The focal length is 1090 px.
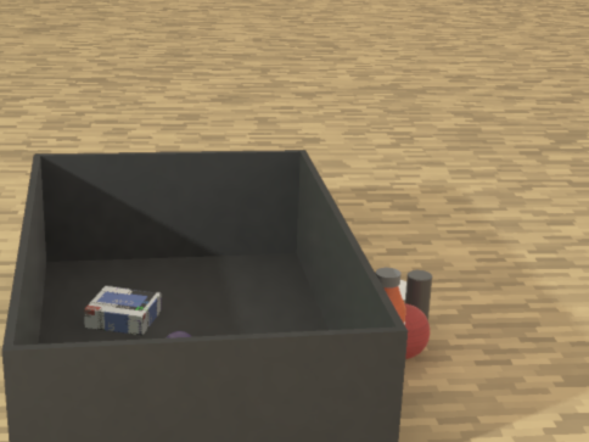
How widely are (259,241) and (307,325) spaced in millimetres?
250

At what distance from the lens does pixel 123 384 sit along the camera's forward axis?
3.520ft

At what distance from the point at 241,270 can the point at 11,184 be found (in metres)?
0.551

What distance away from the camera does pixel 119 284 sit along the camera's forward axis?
1.577m

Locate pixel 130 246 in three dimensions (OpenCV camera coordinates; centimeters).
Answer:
(-24.8, 3.9, 165.4)

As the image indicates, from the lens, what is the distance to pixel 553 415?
128.2 cm

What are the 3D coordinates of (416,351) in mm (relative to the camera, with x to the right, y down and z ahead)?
(156, 166, 1376)

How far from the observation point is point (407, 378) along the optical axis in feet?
4.447

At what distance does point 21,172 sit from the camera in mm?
2019

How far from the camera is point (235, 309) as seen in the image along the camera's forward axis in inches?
59.53

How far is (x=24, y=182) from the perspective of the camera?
1971 mm

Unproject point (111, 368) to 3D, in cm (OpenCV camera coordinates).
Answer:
(-17.9, 14.4, 106.4)

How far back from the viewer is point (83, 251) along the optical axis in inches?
64.75

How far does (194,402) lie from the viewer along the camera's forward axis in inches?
43.07

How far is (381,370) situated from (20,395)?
36.1 cm
